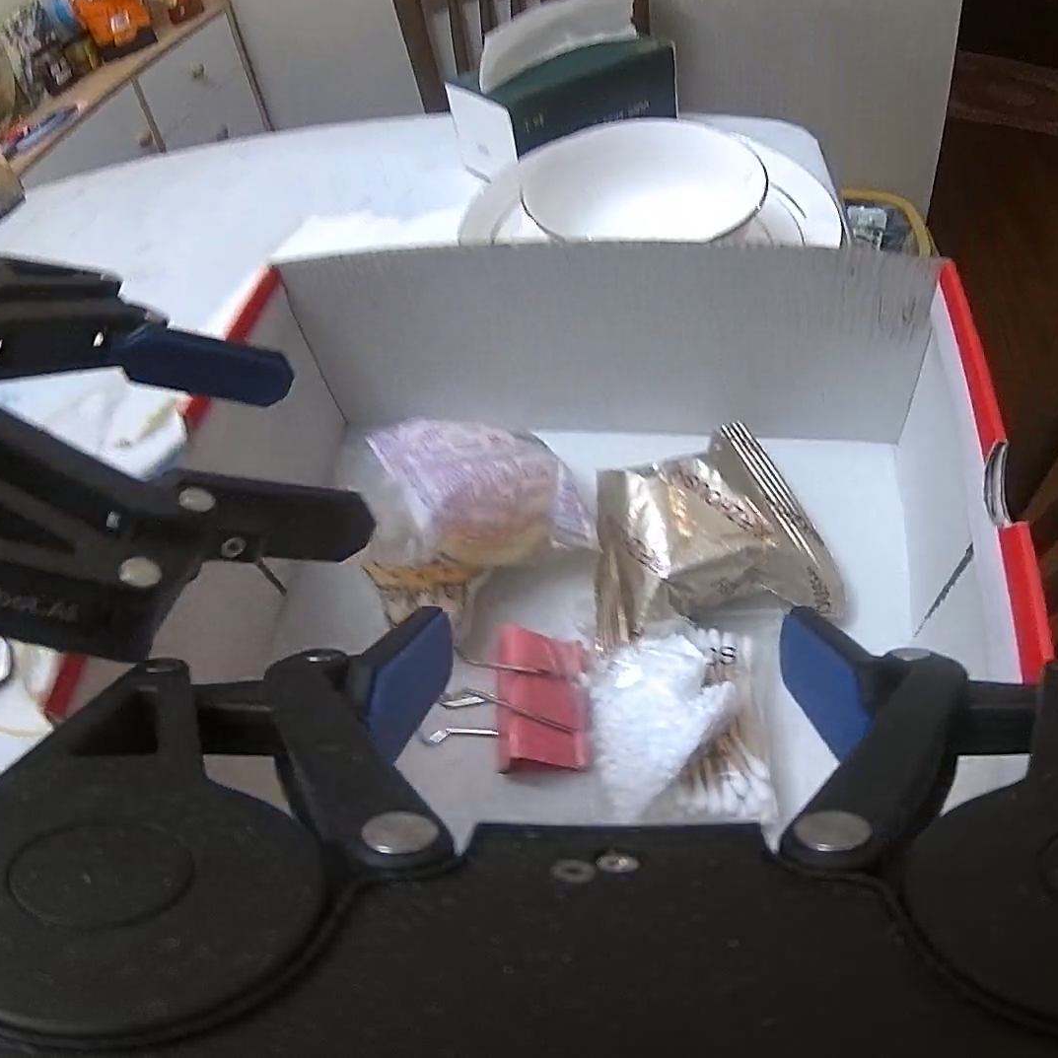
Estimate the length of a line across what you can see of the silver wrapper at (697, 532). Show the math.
Real size: about 7.9 cm
Endpoints: (600, 547), (807, 516)
Size in the image = sqrt((807 - 600)^2 + (547 - 516)^2) = 209 px
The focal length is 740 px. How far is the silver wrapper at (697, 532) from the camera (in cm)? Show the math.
Depth = focal length * real size / size in the image = 740 * 7.9 / 209 = 28.0 cm
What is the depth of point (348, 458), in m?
0.345
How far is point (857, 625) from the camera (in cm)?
27.2
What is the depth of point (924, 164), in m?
1.181
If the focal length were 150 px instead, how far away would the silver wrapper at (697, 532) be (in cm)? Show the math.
Depth = focal length * real size / size in the image = 150 * 7.9 / 209 = 5.7 cm
